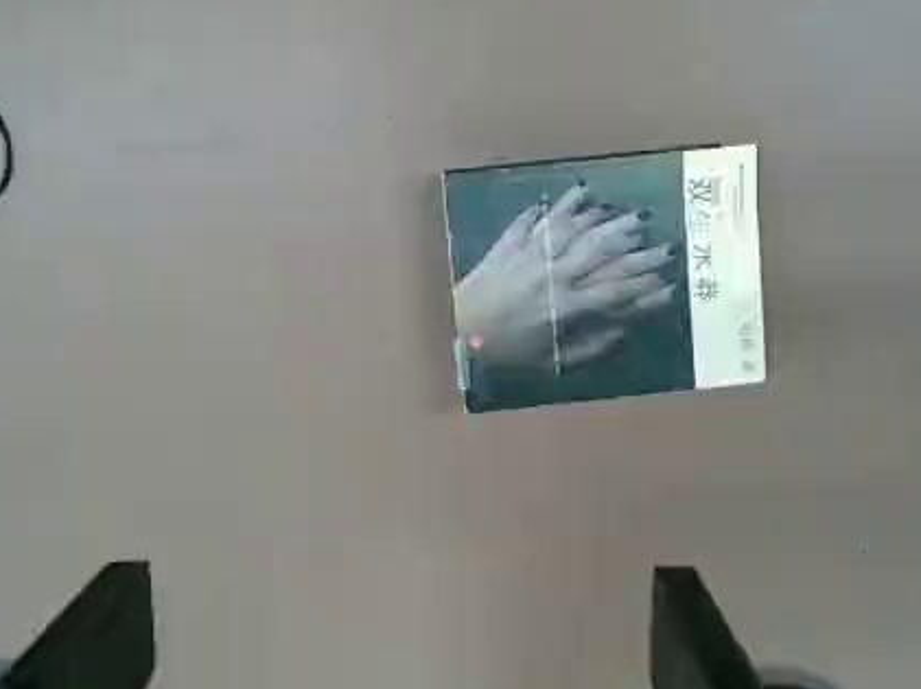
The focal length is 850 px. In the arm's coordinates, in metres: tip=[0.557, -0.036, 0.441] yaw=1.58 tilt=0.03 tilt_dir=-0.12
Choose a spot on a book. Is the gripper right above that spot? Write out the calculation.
Book: pixel (600, 283)
Where the gripper would land: (453, 279)
Offset right in the picture ≈ 0.099 m
Offset up in the picture ≈ -0.004 m
Picture right, in the arm's axes = (cos(yaw), sin(yaw)) = (cos(1.58), sin(1.58)) = (-0.009, 1.000)
Picture up, in the arm's axes = (-sin(yaw), cos(yaw)) = (-1.000, -0.009)
Move = offset right × picture right + offset up × picture up = 0.099 × (-0.009, 1.000) + (-0.004) × (-1.000, -0.009) = (0.003, 0.099) m
New position = tip + move = (0.557, -0.036) + (0.003, 0.099) = (0.560, 0.063) m
Distance to move = √(0.003² + 0.099²) = 0.099 m
Lined up (within 0.02 m)? 0.099 ≥ 0.02, so no
